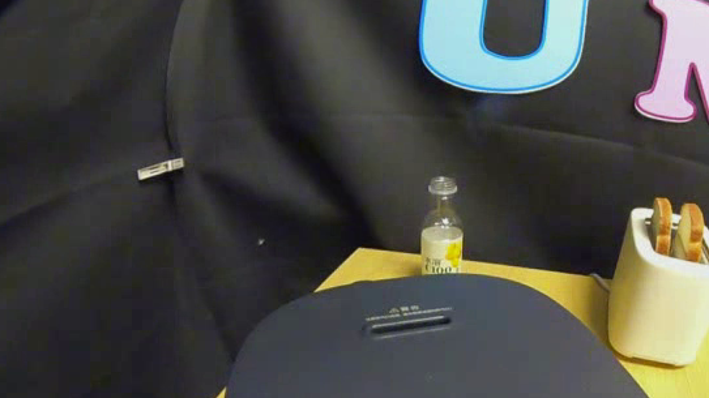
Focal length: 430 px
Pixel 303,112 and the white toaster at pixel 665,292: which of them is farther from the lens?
Pixel 303,112

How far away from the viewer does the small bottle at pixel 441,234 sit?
Around 60.6 cm

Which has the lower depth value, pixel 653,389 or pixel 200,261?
Pixel 653,389

